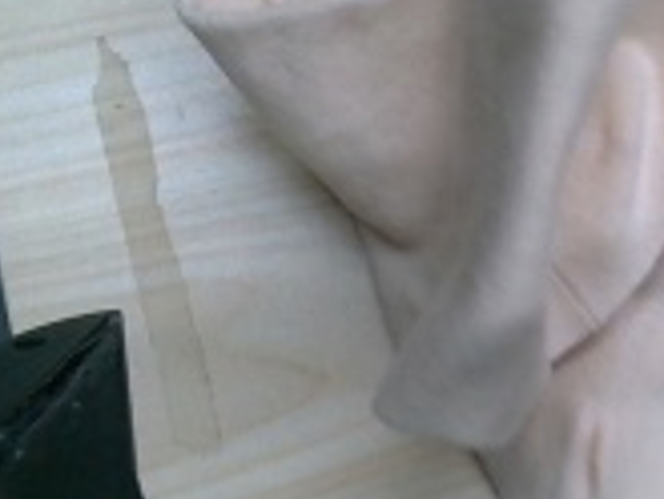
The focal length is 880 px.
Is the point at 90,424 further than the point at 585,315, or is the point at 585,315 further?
the point at 585,315

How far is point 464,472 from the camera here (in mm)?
174

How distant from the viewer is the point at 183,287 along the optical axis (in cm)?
18.5

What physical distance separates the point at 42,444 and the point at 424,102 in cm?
9.0

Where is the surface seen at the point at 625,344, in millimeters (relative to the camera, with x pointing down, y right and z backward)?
(20, 62, -177)

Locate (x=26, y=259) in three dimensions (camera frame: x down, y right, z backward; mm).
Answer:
(2, -63, -188)

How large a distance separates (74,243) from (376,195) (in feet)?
0.224

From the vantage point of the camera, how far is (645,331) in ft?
0.580

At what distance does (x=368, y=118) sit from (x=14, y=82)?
0.087 meters

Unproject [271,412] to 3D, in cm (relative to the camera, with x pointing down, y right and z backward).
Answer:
(3.3, -1.2, -17.9)

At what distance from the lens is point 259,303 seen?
0.183 m

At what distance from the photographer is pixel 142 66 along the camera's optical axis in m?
0.195

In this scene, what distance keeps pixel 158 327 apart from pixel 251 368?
2.1 cm

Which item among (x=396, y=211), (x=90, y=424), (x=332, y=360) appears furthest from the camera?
(x=332, y=360)

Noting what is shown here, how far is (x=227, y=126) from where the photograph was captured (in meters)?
0.191

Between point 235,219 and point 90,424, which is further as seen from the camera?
point 235,219

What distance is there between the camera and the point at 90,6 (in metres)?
0.198

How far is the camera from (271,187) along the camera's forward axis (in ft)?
0.617

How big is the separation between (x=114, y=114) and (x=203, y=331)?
0.050m

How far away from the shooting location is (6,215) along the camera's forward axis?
7.50 inches

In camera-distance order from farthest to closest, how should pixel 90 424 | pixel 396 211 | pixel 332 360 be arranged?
pixel 332 360 > pixel 396 211 > pixel 90 424

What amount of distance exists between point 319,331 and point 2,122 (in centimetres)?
8.1

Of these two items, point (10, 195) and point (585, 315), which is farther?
point (10, 195)
